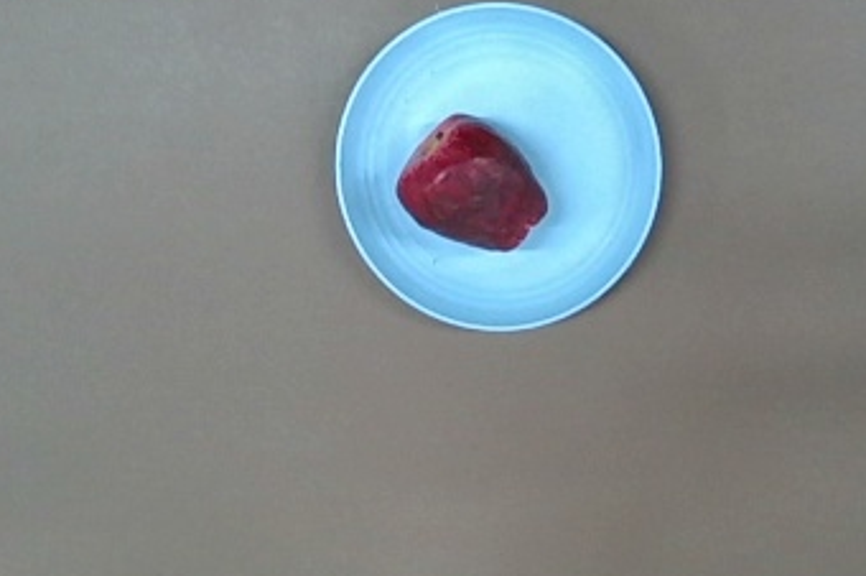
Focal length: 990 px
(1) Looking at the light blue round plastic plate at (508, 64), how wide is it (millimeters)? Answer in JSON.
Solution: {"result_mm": 197}
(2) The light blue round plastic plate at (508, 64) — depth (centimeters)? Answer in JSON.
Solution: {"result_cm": 60.3}
